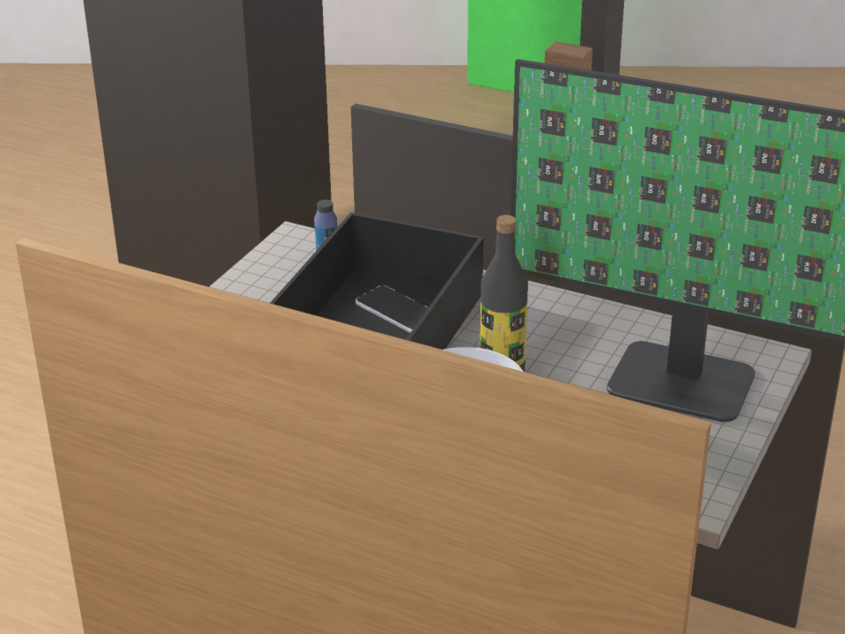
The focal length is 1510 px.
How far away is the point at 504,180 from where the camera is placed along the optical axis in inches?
121.49

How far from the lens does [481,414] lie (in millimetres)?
2021

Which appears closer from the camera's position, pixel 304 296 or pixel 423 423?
pixel 423 423

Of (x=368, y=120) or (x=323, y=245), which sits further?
(x=368, y=120)

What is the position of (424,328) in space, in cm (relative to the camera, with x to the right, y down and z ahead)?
(0.4, 2.0, 248.5)

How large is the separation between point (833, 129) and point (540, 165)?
0.467 meters

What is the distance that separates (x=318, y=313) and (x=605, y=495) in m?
0.869

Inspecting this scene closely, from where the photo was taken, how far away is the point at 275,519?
2318 mm

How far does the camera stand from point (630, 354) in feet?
8.463

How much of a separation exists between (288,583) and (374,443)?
0.369 meters

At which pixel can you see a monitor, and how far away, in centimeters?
(681,216), 236.1 centimeters

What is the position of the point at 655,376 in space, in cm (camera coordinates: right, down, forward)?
(38.9, 9.9, 252.4)

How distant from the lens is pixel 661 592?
2.034 m

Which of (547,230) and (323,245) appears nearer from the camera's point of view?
(547,230)

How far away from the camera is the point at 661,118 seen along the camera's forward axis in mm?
2290

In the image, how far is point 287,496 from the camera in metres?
2.278

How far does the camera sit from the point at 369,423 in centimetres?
212.4

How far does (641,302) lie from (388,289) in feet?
1.976

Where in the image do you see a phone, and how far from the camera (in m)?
(393,306), 2.710 m
